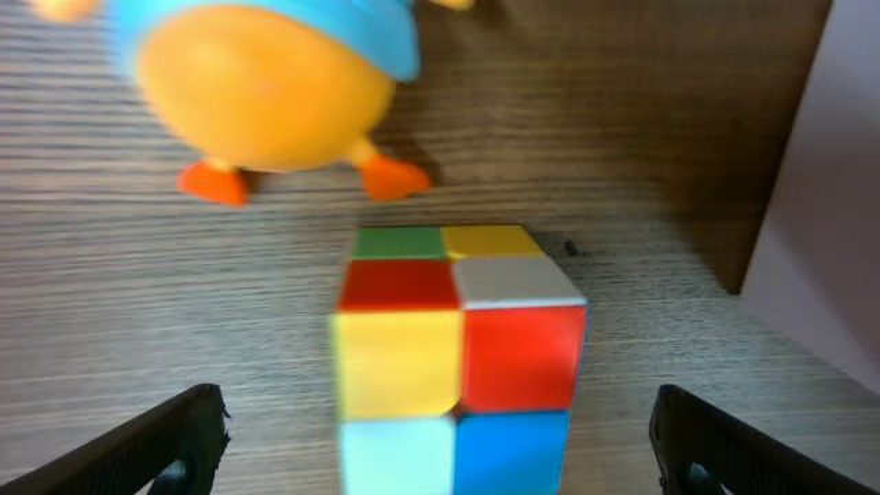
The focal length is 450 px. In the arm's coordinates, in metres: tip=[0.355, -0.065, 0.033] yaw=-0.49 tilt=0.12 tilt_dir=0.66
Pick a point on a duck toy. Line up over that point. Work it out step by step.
Duck toy: at (264, 76)
Where the gripper would land: (437, 406)
Offset right in the picture ≈ -0.028 m
Offset up in the picture ≈ 0.065 m
Picture right, in the arm's axes = (cos(yaw), sin(yaw)) = (cos(-0.49), sin(-0.49)) = (0.882, -0.471)
Picture up, in the arm's axes = (-sin(yaw), cos(yaw)) = (0.471, 0.882)
Move = offset right × picture right + offset up × picture up = -0.028 × (0.882, -0.471) + 0.065 × (0.471, 0.882) = (0.006, 0.071) m
Target = tip + move = (0.355, -0.065) + (0.006, 0.071) = (0.361, 0.006) m
Length of the move = √(0.006² + 0.071²) = 0.071 m
Lined up before moving (within 0.02 m)? 0.071 ≥ 0.02, so no
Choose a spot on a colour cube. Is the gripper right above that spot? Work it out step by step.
Colour cube: at (459, 325)
Where the gripper would land: (437, 406)
Offset right in the picture ≈ 0.004 m
Offset up in the picture ≈ 0.022 m
Picture right, in the arm's axes = (cos(yaw), sin(yaw)) = (cos(-0.49), sin(-0.49)) = (0.882, -0.471)
Picture up, in the arm's axes = (-sin(yaw), cos(yaw)) = (0.471, 0.882)
Move = offset right × picture right + offset up × picture up = 0.004 × (0.882, -0.471) + 0.022 × (0.471, 0.882) = (0.014, 0.018) m
Target = tip + move = (0.355, -0.065) + (0.014, 0.018) = (0.369, -0.047) m
Length of the move = √(0.014² + 0.018²) = 0.023 m
Lined up (within 0.02 m)? 0.023 ≥ 0.02, so no
